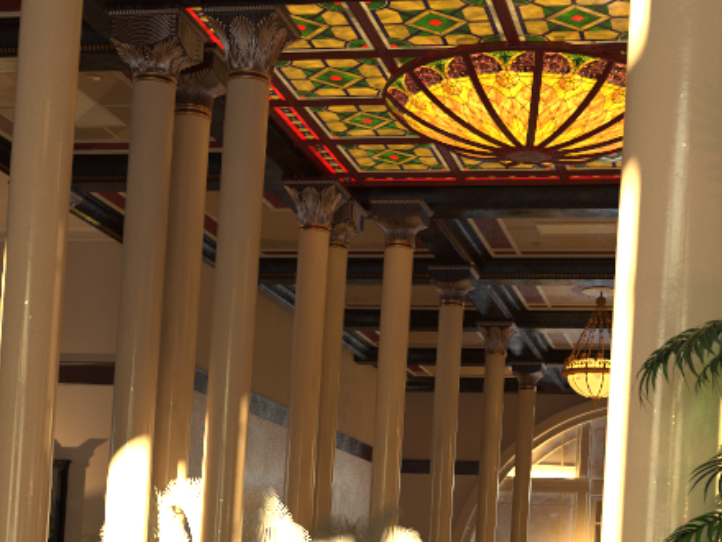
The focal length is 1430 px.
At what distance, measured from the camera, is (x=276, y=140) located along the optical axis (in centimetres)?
1641

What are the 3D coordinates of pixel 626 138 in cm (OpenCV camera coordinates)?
(67, -33, 374)

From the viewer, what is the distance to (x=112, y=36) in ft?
41.2

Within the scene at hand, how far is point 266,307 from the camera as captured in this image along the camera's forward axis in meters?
24.4

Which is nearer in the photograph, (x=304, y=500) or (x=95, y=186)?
(x=304, y=500)

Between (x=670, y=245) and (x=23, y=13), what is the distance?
245 inches

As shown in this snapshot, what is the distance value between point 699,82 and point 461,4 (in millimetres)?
9321

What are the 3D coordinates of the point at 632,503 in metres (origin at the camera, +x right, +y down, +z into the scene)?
(0.67, 0.56, 3.44)

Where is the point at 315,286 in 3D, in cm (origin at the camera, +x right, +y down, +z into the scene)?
(-52, 20, 1690)

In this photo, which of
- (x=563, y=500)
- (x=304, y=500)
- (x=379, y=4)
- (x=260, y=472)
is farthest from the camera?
(x=563, y=500)

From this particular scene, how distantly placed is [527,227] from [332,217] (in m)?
3.65

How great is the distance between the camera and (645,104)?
3676 mm

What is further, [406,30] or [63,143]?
[406,30]

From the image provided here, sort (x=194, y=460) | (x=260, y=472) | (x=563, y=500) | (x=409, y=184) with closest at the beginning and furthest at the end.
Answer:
1. (x=409, y=184)
2. (x=194, y=460)
3. (x=260, y=472)
4. (x=563, y=500)

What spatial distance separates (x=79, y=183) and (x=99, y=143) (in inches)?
29.5

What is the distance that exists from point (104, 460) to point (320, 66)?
8.67 metres

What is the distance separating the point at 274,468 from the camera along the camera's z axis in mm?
24770

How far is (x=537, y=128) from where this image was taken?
1414 cm

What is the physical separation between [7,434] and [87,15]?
539 centimetres

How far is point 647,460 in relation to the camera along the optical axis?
344cm

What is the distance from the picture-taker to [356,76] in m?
14.6

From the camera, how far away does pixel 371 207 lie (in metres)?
17.7

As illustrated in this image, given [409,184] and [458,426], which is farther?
[458,426]
